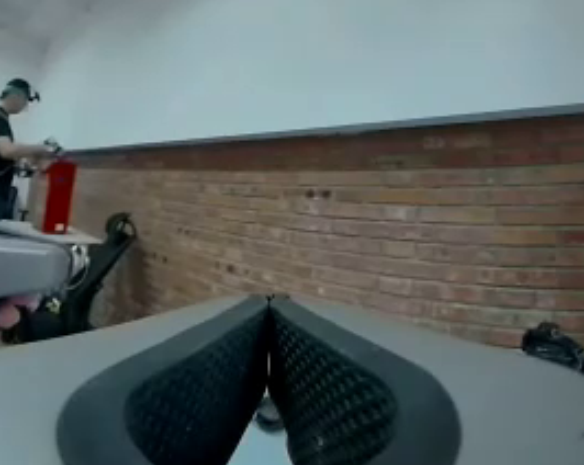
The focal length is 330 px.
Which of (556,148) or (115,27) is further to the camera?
(115,27)

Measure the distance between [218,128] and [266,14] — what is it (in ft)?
1.812

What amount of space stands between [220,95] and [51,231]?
1671mm

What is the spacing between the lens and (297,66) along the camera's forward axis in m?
1.125

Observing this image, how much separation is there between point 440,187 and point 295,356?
3.324 feet

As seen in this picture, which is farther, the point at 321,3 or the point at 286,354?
the point at 321,3

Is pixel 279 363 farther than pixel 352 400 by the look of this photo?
Yes

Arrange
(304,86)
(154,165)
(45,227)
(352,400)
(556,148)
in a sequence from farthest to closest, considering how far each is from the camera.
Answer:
(45,227)
(154,165)
(304,86)
(556,148)
(352,400)

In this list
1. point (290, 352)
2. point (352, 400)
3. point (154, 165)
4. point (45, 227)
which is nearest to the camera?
point (352, 400)

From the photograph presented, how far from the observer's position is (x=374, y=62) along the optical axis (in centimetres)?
95.3

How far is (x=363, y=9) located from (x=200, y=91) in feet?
2.825

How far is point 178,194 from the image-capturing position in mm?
1733

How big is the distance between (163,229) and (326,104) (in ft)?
3.924

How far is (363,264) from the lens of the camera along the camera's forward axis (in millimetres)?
1150

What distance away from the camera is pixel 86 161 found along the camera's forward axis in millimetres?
2518

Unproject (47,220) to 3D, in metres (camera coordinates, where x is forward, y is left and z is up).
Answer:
(2.047, 1.703, -0.008)

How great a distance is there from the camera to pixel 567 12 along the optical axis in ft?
2.016

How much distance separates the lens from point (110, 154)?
223.9 cm

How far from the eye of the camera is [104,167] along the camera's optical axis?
2.298 metres

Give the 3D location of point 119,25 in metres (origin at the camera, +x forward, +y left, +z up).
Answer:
(2.106, 1.407, 1.590)

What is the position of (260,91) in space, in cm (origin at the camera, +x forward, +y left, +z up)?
(123.4, 12.6, 55.7)

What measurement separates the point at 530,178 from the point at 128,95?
2174 millimetres

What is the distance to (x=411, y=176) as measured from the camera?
1.043 m
